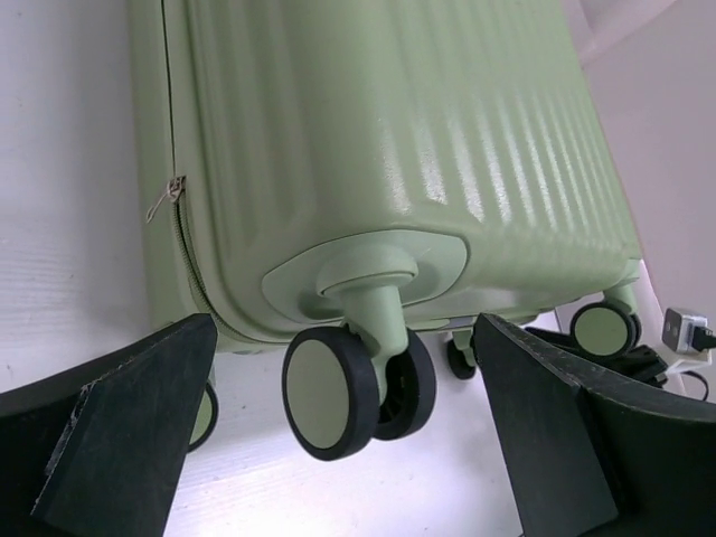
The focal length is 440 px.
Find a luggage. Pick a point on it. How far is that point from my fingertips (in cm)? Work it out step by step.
Where the fingertips would meet: at (343, 322), depth ≈ 14.9 cm
Luggage: at (371, 168), depth ≈ 18.4 cm
Ahead = object depth - fingertip depth = 18.4 - 14.9 = 3.5 cm
Right of the fingertips ≈ 1.0 cm
Down from the fingertips ≈ -6.1 cm
Distance = √(ahead² + right² + down²) = √(3.5² + 1.0² + (-6.1)²) = 7.1 cm
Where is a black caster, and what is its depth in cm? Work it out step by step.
Location: (207, 416)
Edges: (198, 447), (214, 392)
Span in the image = √((214 - 198)² + (447 - 392)²) = 57 px
True span ≈ 3.9 cm
Distance from the camera = focal length · true span / span in the image = 440 · 3.9 / 57 = 30.1 cm
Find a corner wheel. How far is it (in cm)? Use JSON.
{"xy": [605, 332], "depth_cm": 42.8}
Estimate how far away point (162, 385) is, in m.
0.113
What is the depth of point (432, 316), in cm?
29.4
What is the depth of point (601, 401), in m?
0.075
